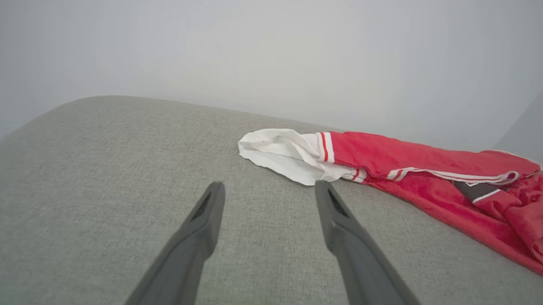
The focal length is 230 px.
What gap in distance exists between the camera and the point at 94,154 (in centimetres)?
26.0

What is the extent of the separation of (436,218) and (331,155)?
13.1 cm

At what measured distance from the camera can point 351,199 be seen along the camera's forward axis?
247 mm

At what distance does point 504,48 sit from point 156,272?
692 mm

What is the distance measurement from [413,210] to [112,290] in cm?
28.2

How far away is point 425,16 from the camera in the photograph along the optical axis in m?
0.413

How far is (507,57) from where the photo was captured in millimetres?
454

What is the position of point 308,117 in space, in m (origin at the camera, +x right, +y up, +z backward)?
(0.087, 0.081, -0.534)

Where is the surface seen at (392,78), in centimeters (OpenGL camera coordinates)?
(26.0, 15.9, -48.2)

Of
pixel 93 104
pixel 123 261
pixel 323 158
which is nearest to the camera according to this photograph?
pixel 123 261

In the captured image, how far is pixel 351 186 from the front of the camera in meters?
0.262

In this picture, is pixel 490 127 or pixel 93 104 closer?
pixel 93 104

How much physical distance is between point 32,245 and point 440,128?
72.9cm

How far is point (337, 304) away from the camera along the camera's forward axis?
0.165 metres

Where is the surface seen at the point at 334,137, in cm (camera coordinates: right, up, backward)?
(7.5, 1.8, -27.2)

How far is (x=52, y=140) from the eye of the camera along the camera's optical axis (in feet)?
0.901

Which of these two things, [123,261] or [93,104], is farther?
[93,104]

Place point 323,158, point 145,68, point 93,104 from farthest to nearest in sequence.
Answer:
point 145,68, point 93,104, point 323,158

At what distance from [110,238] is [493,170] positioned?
0.419 meters

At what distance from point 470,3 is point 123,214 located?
2.084 feet

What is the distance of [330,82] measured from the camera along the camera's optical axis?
1.598 ft

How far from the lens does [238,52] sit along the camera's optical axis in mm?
453

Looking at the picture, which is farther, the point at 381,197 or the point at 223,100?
the point at 223,100
